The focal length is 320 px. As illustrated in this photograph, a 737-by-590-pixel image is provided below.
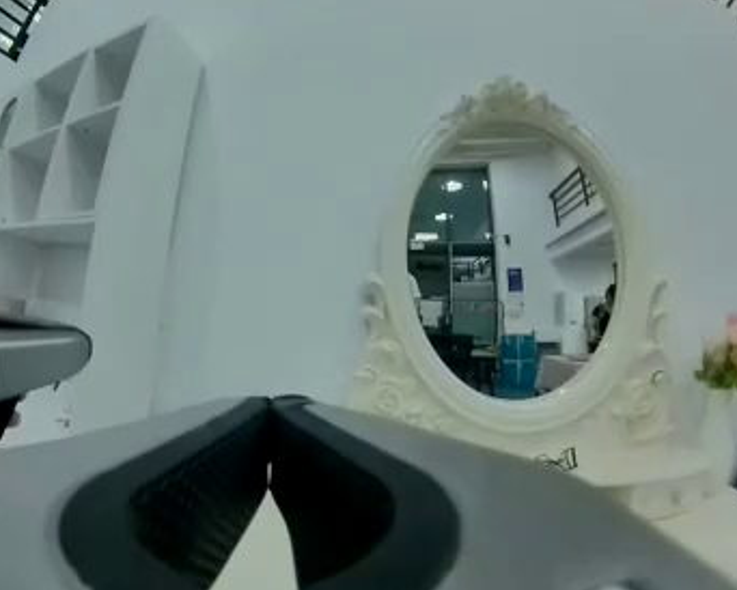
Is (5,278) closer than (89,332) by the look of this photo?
No

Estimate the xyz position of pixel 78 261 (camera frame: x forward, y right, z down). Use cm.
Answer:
(77.5, -91.6, -7.1)

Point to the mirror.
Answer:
(511, 253)

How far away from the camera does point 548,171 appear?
717 millimetres

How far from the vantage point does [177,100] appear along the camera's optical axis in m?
0.721

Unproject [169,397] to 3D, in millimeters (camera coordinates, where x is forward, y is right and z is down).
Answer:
(742, -496, 290)

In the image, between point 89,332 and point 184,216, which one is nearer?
point 89,332

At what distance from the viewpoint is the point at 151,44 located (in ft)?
1.882

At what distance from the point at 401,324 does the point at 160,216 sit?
661mm

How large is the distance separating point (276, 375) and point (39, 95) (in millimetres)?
1415

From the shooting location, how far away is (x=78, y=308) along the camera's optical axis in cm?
75.7

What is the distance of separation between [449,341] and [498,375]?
0.122m

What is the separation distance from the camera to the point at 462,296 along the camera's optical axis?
2.310ft

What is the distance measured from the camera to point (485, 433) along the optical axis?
0.631 m

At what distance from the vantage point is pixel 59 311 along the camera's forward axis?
77.0 centimetres

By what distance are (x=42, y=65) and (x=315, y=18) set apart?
1.950 m

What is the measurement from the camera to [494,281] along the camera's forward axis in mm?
707

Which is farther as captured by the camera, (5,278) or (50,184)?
(5,278)
